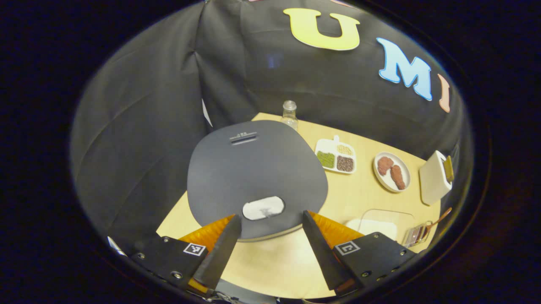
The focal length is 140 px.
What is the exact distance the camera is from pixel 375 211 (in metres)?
0.322

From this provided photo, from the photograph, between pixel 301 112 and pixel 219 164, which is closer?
pixel 219 164

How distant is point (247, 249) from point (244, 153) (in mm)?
300

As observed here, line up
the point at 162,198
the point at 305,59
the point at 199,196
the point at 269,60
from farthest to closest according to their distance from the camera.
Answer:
1. the point at 162,198
2. the point at 269,60
3. the point at 305,59
4. the point at 199,196

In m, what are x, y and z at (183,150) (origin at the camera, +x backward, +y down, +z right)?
(-0.736, -0.040, -0.561)

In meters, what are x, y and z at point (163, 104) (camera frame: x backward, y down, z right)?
(-0.511, -0.318, -0.587)

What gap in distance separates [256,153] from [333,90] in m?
0.550

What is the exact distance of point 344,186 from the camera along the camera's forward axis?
418 millimetres

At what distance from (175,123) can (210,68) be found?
1.395ft

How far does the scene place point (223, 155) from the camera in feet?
0.834

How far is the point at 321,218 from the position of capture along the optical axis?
0.130 m

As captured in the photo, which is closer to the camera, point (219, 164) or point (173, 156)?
point (219, 164)

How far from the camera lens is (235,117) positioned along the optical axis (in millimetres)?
838

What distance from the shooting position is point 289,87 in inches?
23.36

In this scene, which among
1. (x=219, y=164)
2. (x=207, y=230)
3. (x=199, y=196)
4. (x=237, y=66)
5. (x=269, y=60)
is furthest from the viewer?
(x=237, y=66)

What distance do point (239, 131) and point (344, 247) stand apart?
0.297 m

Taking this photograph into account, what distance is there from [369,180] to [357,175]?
61mm

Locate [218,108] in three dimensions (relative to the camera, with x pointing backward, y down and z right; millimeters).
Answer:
(-813, -367, -355)

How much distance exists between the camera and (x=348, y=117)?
0.600m

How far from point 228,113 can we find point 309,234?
0.887 m

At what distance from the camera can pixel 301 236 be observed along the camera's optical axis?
1.014 ft

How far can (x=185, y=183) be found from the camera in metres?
0.825
